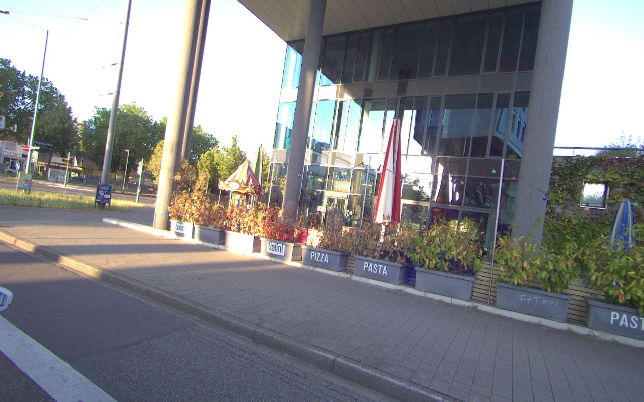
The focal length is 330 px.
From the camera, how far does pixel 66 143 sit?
50088 millimetres

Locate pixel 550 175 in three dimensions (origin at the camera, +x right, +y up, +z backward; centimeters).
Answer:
(498, 73, -726)

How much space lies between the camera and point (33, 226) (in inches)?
353

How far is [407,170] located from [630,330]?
11.2m

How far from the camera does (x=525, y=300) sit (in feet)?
17.8

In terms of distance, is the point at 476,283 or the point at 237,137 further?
the point at 237,137

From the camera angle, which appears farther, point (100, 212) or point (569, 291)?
point (100, 212)

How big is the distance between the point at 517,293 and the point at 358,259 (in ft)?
9.44

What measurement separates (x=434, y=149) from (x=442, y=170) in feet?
3.49

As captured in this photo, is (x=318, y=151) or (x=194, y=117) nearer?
(x=194, y=117)

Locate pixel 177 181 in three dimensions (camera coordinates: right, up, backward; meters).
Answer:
(-5.21, 0.98, -11.82)

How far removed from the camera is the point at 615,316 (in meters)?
4.83

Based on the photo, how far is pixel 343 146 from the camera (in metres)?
17.1

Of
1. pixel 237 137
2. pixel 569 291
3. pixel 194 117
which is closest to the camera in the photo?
pixel 569 291

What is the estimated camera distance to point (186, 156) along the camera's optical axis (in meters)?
13.6

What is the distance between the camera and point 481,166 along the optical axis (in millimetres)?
13818

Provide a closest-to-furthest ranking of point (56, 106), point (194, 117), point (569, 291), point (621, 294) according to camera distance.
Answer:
point (621, 294), point (569, 291), point (194, 117), point (56, 106)

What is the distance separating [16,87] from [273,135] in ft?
183

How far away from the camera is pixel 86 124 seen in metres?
61.1

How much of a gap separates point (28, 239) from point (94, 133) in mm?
66829

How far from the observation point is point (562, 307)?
516 cm

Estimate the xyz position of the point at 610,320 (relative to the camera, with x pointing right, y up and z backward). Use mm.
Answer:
(4214, -1563, -4855)

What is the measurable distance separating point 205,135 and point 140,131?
13497mm
